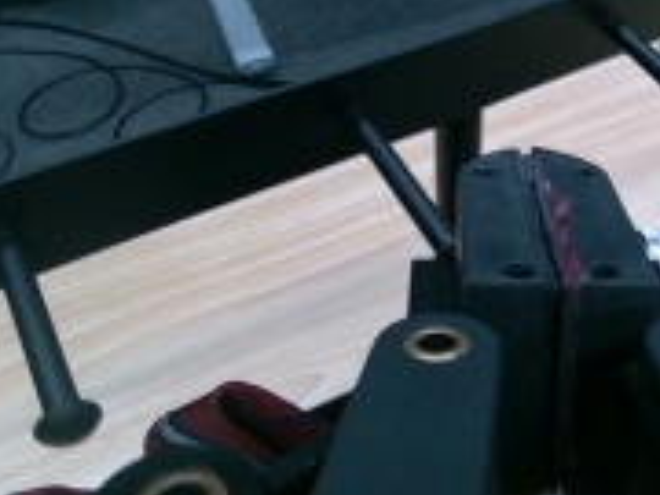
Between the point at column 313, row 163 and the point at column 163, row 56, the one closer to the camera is the point at column 313, row 163.
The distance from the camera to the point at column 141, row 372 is 35.0 cm.
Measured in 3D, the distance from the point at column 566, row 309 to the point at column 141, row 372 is 29.1 cm.
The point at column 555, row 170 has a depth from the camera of 11.0 cm.
